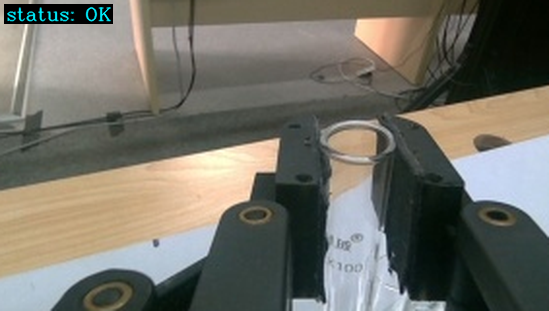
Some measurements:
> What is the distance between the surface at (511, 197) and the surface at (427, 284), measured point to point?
roughly 0.31 m
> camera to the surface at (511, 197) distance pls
roughly 0.34 m
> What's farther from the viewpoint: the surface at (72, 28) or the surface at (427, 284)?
the surface at (72, 28)
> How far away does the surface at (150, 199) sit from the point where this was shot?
roughly 0.34 m
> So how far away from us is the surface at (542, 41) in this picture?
roughly 1.25 m
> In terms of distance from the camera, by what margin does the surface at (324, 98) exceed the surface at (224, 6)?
roughly 0.34 m
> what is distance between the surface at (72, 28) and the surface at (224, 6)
roughly 1.12 m
